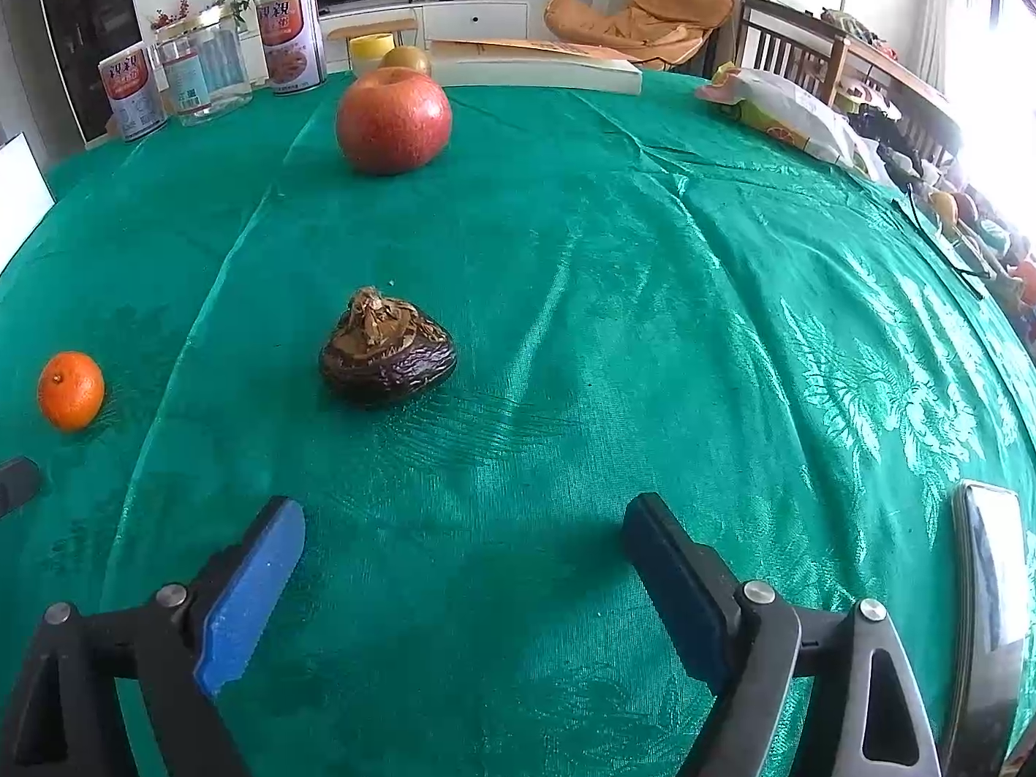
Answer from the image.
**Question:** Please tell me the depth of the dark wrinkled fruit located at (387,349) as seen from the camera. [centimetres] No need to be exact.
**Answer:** about 12 cm

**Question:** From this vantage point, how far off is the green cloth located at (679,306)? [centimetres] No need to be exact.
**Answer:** about 17 cm

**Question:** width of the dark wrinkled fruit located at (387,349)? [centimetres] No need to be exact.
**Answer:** about 4 cm

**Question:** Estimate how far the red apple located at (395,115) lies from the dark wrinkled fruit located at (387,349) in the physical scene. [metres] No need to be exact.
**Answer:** about 0.15 m

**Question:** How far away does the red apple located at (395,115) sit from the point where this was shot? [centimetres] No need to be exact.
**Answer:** about 20 cm

